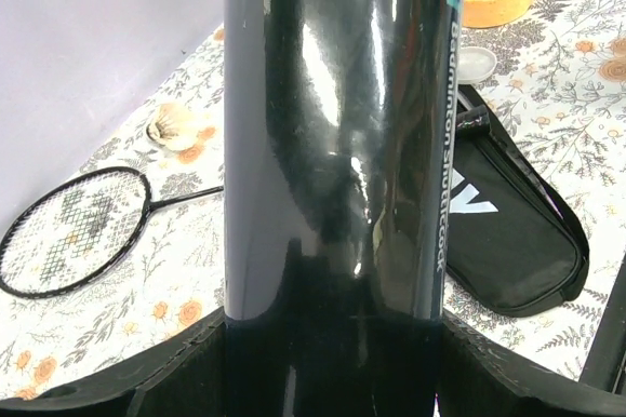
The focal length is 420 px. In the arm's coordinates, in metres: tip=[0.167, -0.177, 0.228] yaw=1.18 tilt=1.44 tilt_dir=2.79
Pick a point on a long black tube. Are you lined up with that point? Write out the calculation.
Long black tube: pixel (340, 132)
Going straight down, the gripper lands at: (332, 317)
Gap right in the image ~ 0.021 m
Gap up in the image ~ 0.013 m
Image right, in the arm's axes = (cos(yaw), sin(yaw)) = (cos(1.18), sin(1.18)) = (0.381, 0.925)
Image up, in the arm's axes = (-sin(yaw), cos(yaw)) = (-0.925, 0.381)
Move = gap right * image right + gap up * image up = 0.021 * (0.381, 0.925) + 0.013 * (-0.925, 0.381) = (-0.004, 0.024) m
Goal = tip + move = (0.167, -0.177) + (-0.004, 0.024) = (0.163, -0.153) m
Length of the move = sqrt((-0.004)**2 + 0.024**2) = 0.024 m
Lined up (within 0.02 m)? 0.024 >= 0.02, so no
